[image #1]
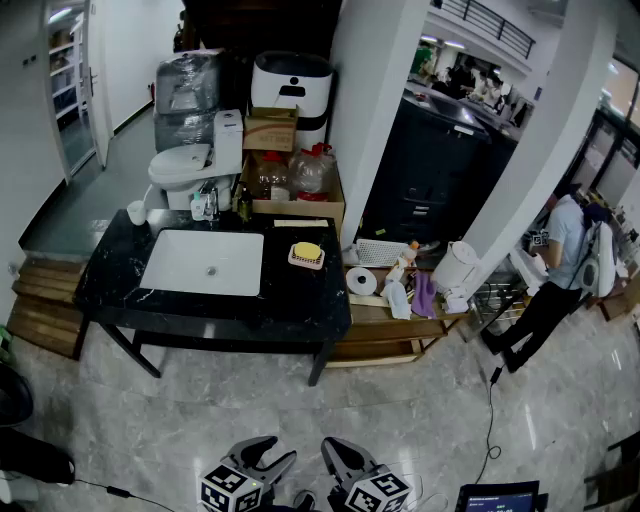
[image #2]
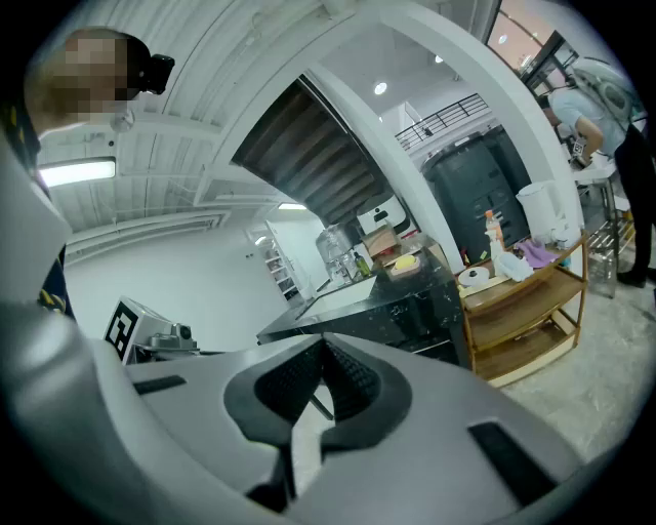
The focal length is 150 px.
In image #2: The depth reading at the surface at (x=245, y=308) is 2.34 meters.
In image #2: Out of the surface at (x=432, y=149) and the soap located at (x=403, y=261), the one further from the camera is the surface at (x=432, y=149).
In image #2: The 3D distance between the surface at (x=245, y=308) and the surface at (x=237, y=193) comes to 1.97 meters.
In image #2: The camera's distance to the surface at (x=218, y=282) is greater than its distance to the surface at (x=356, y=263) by 1.28 meters.
